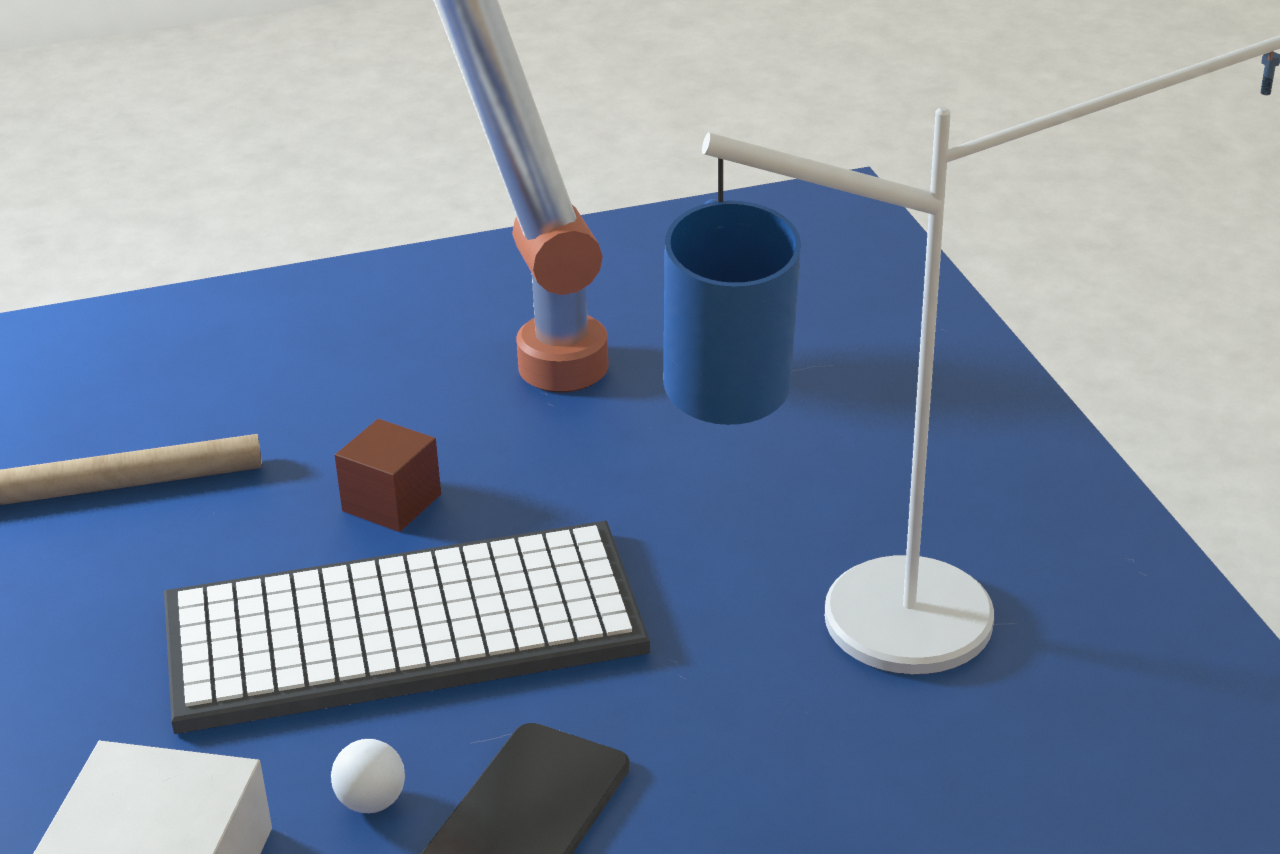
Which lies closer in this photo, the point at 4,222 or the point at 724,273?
the point at 724,273

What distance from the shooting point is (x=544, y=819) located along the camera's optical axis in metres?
1.176

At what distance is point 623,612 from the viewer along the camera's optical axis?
131.6 centimetres

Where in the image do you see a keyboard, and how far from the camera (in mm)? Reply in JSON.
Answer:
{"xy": [397, 625], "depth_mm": 1308}

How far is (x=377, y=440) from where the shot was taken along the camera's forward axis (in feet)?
4.659

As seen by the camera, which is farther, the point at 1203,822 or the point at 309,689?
the point at 309,689

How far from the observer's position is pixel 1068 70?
150.56 inches

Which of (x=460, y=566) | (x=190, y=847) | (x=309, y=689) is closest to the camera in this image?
(x=190, y=847)

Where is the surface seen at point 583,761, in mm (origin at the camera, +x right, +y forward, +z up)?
(-34, 1215, -200)

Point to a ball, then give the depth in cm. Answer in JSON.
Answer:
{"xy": [368, 776], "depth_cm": 116.9}

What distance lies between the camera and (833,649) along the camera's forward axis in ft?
4.280

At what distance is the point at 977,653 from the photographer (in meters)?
1.292

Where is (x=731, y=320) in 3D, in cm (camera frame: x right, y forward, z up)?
(4.9, 109.8, 5.7)

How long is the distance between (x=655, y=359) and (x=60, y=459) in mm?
455

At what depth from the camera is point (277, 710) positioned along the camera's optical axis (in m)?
1.260

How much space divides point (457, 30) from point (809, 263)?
440mm

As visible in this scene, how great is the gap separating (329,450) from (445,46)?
2.599 m

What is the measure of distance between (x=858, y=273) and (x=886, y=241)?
60 millimetres

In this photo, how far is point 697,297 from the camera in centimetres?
109.4
